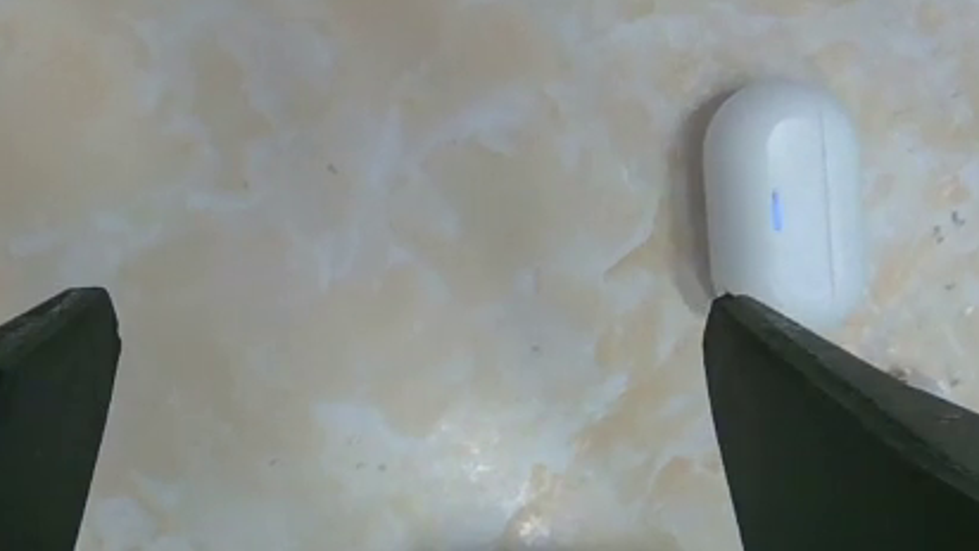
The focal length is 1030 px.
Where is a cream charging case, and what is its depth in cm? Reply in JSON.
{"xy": [787, 243], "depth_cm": 25.6}
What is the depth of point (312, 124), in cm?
27.5
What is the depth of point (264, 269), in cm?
27.3
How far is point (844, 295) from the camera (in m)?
0.259
